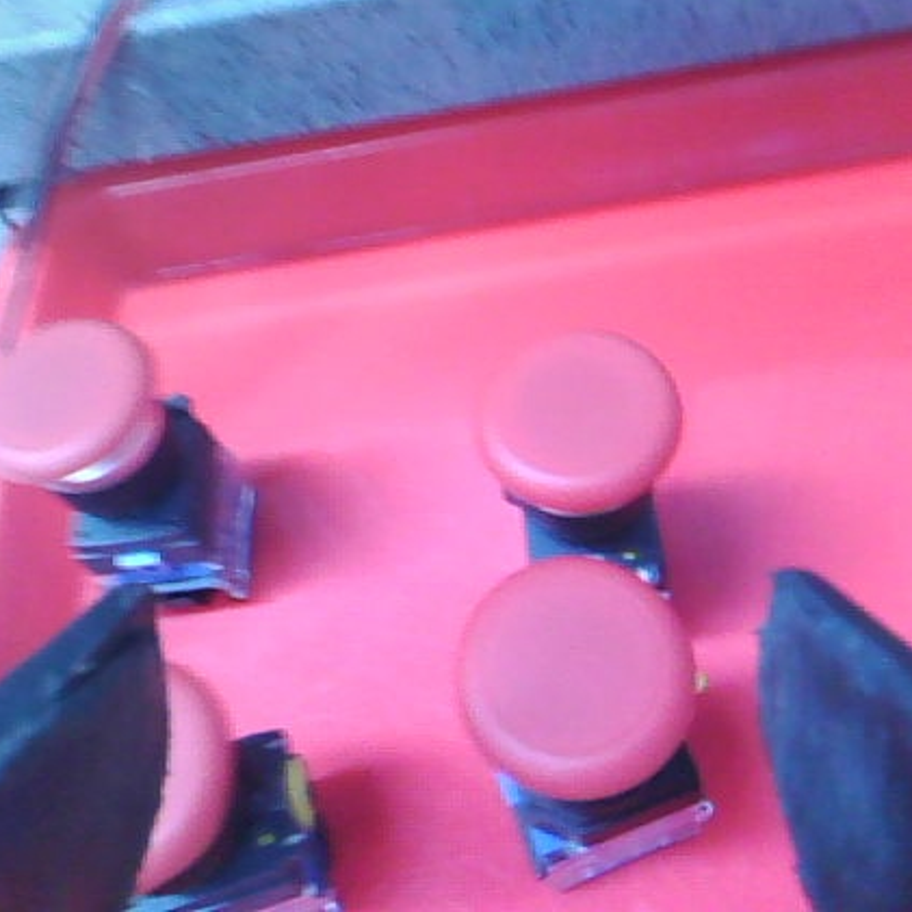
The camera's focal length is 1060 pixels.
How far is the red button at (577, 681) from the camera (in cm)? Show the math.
Real span: about 3.7 cm
Edges: (577, 557), (577, 798)
Span in the image = 798 - 557 = 241 px
Depth = focal length * real span / span in the image = 1060 * 3.7 / 241 = 16.3 cm
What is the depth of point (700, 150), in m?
0.308
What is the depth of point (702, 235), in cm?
31.2
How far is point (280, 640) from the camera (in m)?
0.260
